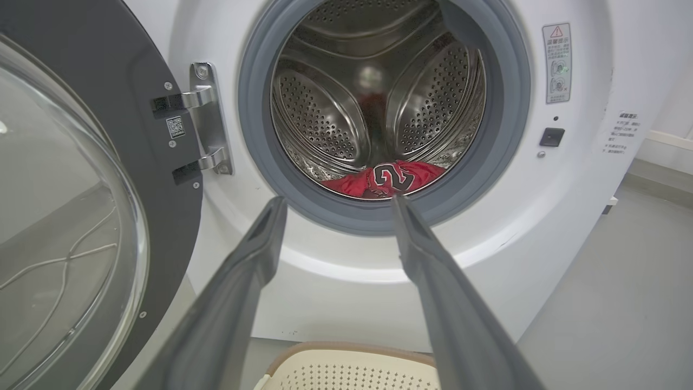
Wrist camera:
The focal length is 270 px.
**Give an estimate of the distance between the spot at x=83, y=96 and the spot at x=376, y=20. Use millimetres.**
565mm.

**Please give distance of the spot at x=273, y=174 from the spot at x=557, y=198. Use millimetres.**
374mm.

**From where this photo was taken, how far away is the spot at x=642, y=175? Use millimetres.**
1158mm.

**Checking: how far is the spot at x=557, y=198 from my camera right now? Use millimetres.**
334mm.

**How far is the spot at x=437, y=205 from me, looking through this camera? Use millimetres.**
382mm.

